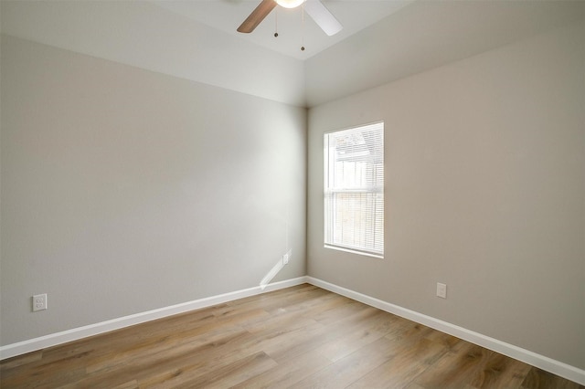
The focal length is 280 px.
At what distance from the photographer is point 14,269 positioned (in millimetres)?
2170

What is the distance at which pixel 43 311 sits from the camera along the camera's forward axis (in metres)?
2.29

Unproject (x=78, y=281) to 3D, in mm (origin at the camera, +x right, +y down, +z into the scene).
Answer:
(-1837, 748, 2424)

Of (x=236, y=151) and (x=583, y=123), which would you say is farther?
(x=236, y=151)

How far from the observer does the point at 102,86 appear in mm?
2512

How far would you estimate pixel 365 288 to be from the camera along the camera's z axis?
329 centimetres

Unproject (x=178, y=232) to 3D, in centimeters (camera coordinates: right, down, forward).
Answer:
(-119, 40, 295)

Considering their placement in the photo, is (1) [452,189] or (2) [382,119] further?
(2) [382,119]

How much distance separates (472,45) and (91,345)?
3.99m

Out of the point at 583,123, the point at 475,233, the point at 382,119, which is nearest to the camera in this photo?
the point at 583,123

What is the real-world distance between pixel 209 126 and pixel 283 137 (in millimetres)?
1047

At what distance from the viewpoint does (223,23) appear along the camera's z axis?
2684 millimetres

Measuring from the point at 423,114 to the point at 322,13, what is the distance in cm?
139

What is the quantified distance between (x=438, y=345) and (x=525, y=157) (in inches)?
64.8

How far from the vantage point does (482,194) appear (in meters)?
2.37

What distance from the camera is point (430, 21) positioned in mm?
2346

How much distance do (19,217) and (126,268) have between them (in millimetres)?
886

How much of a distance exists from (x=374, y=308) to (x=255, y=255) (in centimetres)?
151

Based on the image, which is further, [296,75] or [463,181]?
[296,75]

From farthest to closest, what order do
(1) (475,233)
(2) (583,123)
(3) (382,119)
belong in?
(3) (382,119) → (1) (475,233) → (2) (583,123)

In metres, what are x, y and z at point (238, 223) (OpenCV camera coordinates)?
(-0.65, 0.34, 3.39)

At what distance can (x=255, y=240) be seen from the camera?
3539 millimetres

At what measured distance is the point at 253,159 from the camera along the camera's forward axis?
3.51 metres
